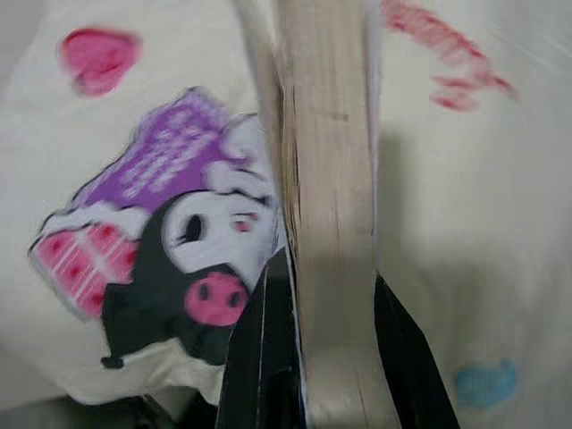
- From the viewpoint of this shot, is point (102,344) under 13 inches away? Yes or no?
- Yes.
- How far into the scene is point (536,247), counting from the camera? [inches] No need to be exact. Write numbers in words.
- Eight inches.
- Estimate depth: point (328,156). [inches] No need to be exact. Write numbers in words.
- Three inches.
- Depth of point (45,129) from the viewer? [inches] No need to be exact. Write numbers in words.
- Ten inches.
